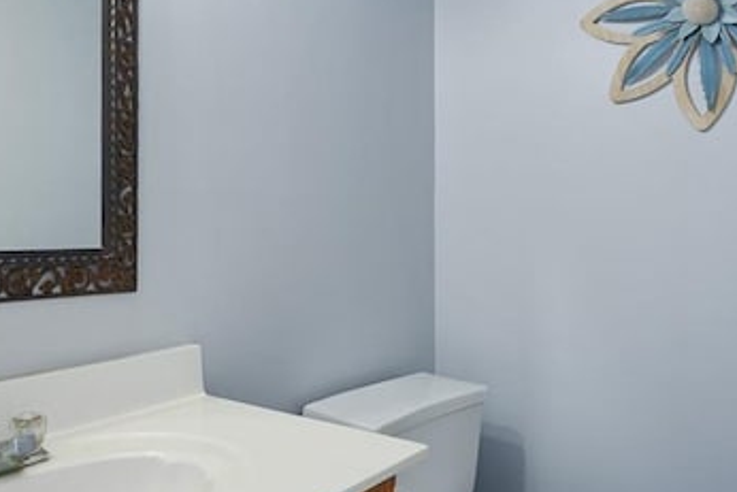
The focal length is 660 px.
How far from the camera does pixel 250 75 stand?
152cm

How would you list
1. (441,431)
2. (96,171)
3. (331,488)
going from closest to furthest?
(331,488), (96,171), (441,431)

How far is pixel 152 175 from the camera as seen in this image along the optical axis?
1316 mm

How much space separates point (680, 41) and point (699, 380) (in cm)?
89

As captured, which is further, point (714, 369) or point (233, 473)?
point (714, 369)

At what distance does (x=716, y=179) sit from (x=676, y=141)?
5.7 inches

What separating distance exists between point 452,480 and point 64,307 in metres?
1.09

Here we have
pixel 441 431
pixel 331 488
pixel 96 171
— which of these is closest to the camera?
pixel 331 488

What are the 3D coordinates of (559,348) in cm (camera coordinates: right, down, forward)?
(56, 31, 197)

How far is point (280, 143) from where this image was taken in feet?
5.24

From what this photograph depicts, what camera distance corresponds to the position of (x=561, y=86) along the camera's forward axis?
1.96 metres

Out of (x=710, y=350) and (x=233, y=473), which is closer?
(x=233, y=473)

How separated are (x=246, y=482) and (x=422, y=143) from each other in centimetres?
143

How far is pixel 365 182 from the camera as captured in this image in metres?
1.88

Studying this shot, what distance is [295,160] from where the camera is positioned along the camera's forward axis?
1640 mm

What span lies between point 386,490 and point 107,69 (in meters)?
0.91

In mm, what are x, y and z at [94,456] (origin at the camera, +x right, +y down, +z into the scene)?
(-440, 339, 1037)

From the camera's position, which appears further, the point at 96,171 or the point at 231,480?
the point at 96,171

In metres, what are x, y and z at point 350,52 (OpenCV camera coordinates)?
(-0.05, -0.53, 1.82)

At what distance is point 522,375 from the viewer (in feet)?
6.69

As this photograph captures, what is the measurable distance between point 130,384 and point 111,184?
15.0 inches

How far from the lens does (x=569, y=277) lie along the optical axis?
1.95 m

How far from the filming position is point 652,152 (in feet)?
5.97
